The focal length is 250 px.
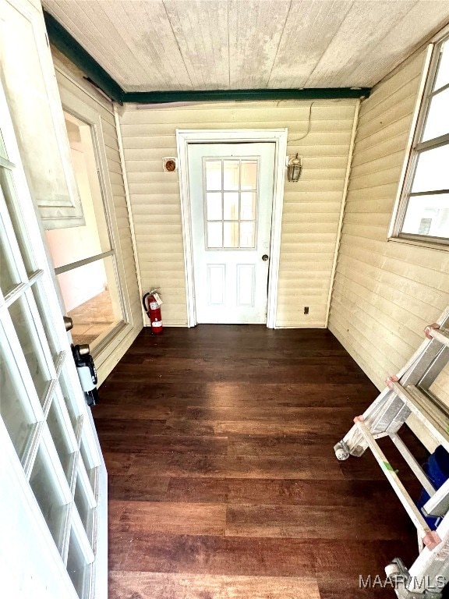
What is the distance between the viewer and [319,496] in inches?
50.1

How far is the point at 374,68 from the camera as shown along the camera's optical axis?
73.8 inches

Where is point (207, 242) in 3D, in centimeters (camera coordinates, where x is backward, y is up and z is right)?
(-279, 65, -19)

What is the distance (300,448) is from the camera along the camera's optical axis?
1.52 meters

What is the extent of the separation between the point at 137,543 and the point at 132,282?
2.21 m

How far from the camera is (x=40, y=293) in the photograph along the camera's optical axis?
890mm

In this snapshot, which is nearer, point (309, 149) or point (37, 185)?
point (37, 185)

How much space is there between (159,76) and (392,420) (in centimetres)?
290

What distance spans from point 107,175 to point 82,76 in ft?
2.21

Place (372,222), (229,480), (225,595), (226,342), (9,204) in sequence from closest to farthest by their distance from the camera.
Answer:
(9,204), (225,595), (229,480), (372,222), (226,342)

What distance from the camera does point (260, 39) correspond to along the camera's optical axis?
5.15 feet

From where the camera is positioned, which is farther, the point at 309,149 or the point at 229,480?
the point at 309,149

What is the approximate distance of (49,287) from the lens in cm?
91

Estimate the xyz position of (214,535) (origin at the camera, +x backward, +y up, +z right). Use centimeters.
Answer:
(-112, -107, -4)

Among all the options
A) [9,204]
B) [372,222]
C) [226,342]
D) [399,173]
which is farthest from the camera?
[226,342]

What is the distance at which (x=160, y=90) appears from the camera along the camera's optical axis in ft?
7.30

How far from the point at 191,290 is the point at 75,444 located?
2075 mm

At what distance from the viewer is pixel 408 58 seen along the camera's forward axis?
171 cm

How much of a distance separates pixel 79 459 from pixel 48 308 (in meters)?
0.62

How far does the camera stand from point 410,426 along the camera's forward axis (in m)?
1.64

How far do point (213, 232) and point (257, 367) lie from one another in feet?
4.99

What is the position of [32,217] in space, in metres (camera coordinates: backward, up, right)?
(-0.83, 0.28, -0.65)

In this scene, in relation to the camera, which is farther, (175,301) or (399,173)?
(175,301)
